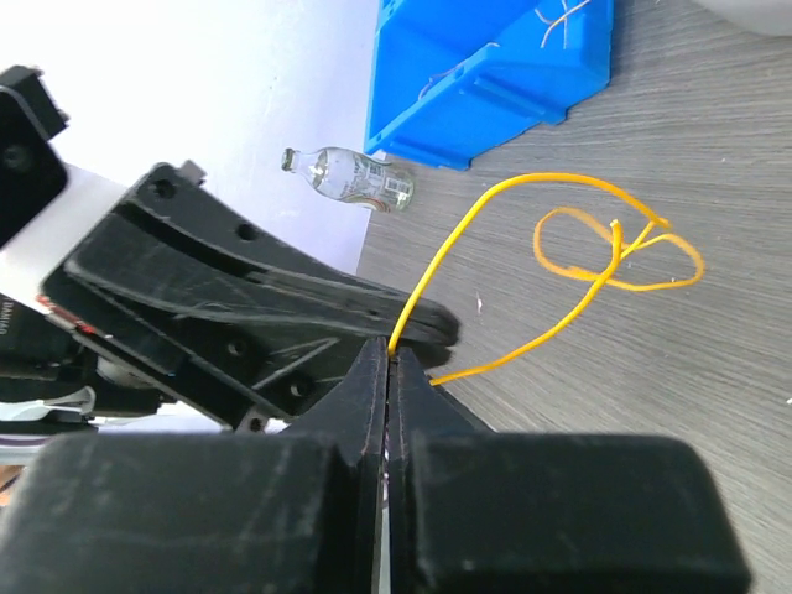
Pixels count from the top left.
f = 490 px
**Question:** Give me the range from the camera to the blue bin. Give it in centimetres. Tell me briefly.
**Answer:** About 36.2 cm.

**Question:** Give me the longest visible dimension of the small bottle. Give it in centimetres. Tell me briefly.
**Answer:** Estimated 17.0 cm.

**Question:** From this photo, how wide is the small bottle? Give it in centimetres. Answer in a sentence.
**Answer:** My estimate is 6.3 cm.

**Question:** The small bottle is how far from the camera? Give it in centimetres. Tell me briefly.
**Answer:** Looks like 58.7 cm.

